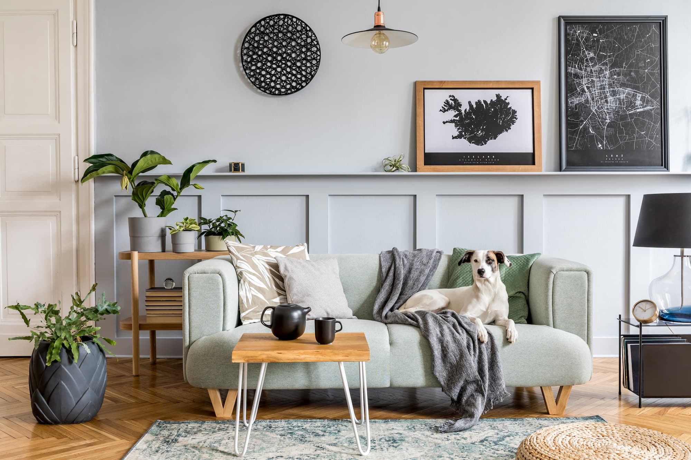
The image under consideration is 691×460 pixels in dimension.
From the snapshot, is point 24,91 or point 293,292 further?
point 24,91

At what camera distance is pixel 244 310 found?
108 inches

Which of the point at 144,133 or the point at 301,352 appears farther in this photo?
the point at 144,133

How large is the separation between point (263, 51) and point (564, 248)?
2512 millimetres

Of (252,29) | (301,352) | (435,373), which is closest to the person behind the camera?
(301,352)

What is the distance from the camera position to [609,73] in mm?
3670

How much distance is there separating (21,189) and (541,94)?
12.1 ft

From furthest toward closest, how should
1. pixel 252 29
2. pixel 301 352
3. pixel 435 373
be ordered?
pixel 252 29 → pixel 435 373 → pixel 301 352

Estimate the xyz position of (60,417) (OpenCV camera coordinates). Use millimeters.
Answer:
(-1282, 842, 2377)

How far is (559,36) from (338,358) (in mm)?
2963

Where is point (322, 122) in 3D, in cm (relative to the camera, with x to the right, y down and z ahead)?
(-16, -75, 370)

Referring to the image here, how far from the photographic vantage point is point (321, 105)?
12.1 feet

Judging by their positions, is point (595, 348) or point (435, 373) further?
point (595, 348)

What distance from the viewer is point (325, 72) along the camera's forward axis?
3.70 m

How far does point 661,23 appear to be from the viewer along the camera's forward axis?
145 inches

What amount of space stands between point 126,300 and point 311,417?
190 cm

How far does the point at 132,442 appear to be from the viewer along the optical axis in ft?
7.23

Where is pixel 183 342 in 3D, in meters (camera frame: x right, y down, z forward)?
(-0.76, 0.54, 2.50)

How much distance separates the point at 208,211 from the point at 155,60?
111 cm

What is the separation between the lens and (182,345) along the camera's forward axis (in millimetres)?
3723

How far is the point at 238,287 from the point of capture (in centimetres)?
278

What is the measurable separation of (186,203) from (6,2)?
1861 mm

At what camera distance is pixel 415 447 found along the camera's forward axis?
83.7 inches
